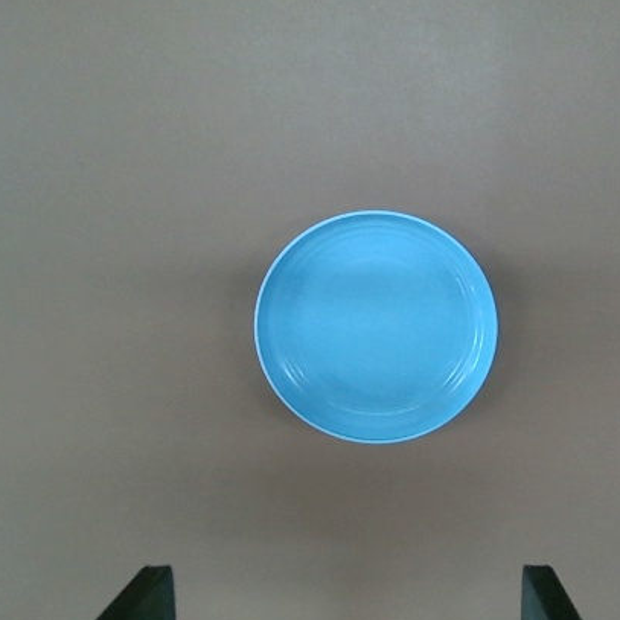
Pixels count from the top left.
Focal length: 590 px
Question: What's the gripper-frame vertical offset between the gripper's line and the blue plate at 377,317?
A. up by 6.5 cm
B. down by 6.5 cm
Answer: A. up by 6.5 cm

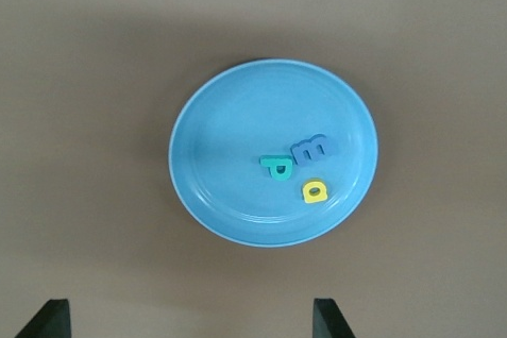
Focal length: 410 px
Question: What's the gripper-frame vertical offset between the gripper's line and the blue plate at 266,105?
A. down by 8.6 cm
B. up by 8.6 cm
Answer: B. up by 8.6 cm

